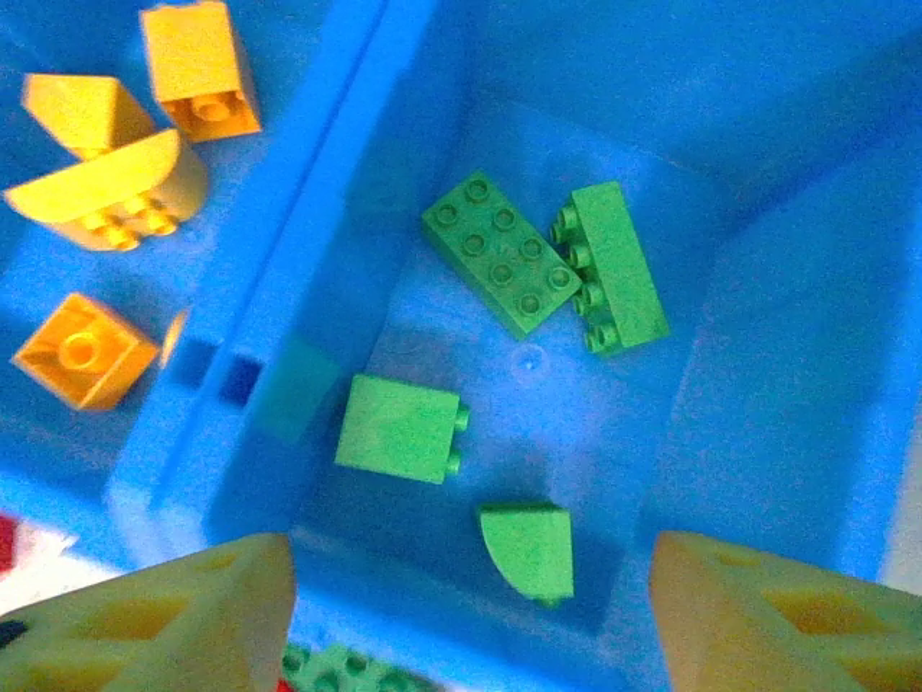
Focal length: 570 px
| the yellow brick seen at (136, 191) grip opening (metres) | 0.036 |
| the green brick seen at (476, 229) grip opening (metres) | 0.033 |
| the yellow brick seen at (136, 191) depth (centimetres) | 20.5 |
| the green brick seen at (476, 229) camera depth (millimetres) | 219 |
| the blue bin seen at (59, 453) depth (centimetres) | 20.5 |
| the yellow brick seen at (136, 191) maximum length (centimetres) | 6.1 |
